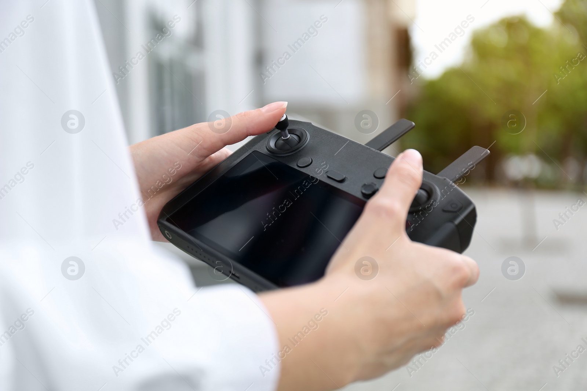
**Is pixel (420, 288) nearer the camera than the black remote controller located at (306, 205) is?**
Yes.

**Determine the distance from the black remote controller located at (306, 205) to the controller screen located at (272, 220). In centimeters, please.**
2.1 cm.

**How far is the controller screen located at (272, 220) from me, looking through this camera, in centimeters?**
39.3 cm.

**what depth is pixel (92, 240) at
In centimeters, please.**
29.1 cm.

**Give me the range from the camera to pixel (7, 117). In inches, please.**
11.5 in.

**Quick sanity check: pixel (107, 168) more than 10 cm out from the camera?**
Yes.

